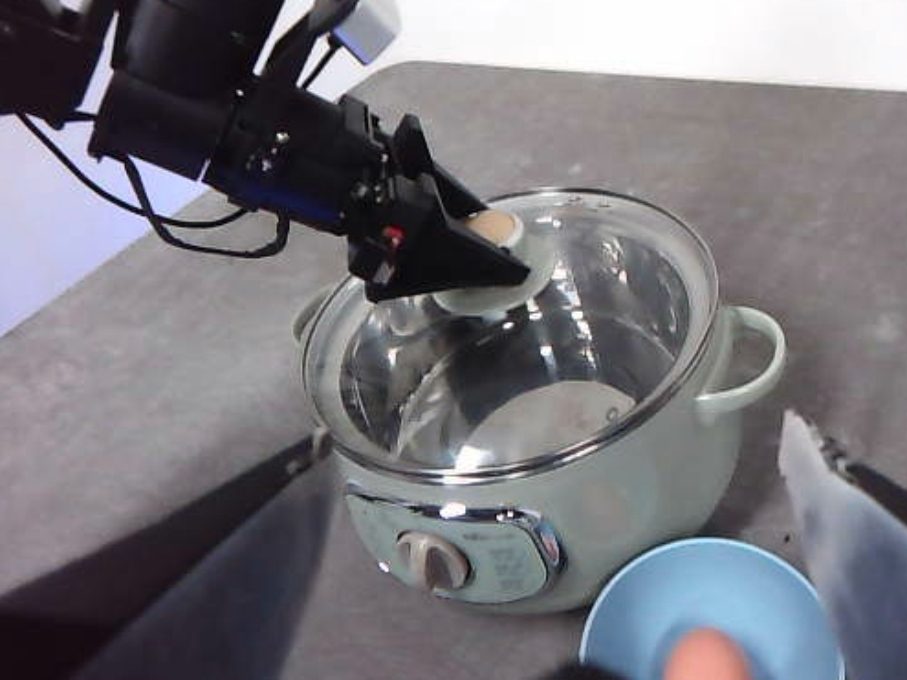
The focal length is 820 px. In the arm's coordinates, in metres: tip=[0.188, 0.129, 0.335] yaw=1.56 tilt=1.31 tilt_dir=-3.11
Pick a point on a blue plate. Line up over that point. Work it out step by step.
Blue plate: pixel (627, 633)
Going straight down, the gripper lands: below the image
Gap right in the image ≈ -0.015 m
Gap up in the image ≈ 0.140 m
Image right, in the arm's axes = (cos(yaw), sin(yaw)) = (cos(1.56), sin(1.56)) = (0.011, 1.000)
Image up, in the arm's axes = (-sin(yaw), cos(yaw)) = (-1.000, 0.011)
Move = gap right × image right + gap up × image up = -0.015 × (0.011, 1.000) + 0.140 × (-1.000, 0.011) = (-0.140, -0.013) m
New position = tip + move = (0.188, 0.129) + (-0.140, -0.013) = (0.048, 0.116) m
Distance to move = √((-0.140)² + (-0.013)²) = 0.141 m
Lined up before the move (within 0.02 m)? 0.141 ≥ 0.02, so no
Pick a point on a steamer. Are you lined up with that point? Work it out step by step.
Steamer: pixel (645, 479)
Going straight down, the gripper lands: below the image
Gap right in the image ≈ 0.005 m
Gap up in the image ≈ 0.178 m
Image right, in the arm's axes = (cos(yaw), sin(yaw)) = (cos(1.56), sin(1.56)) = (0.011, 1.000)
Image up, in the arm's axes = (-sin(yaw), cos(yaw)) = (-1.000, 0.011)
Move = gap right × image right + gap up × image up = 0.005 × (0.011, 1.000) + 0.178 × (-1.000, 0.011) = (-0.178, 0.007) m
New position = tip + move = (0.188, 0.129) + (-0.178, 0.007) = (0.010, 0.136) m
Distance to move = √((-0.178)² + 0.007²) = 0.178 m
Lined up (within 0.02 m)? 0.178 ≥ 0.02, so no
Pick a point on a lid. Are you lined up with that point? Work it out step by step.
Lid: pixel (572, 312)
Going straight down, the gripper lands: below the image
Gap right in the image ≈ -0.032 m
Gap up in the image ≈ 0.331 m
Image right, in the arm's axes = (cos(yaw), sin(yaw)) = (cos(1.56), sin(1.56)) = (0.011, 1.000)
Image up, in the arm's axes = (-sin(yaw), cos(yaw)) = (-1.000, 0.011)
Move = gap right × image right + gap up × image up = -0.032 × (0.011, 1.000) + 0.331 × (-1.000, 0.011) = (-0.331, -0.028) m
New position = tip + move = (0.188, 0.129) + (-0.331, -0.028) = (-0.143, 0.101) m
Distance to move = √((-0.331)² + (-0.028)²) = 0.332 m
Lined up (within 0.02 m)? 0.332 ≥ 0.02, so no
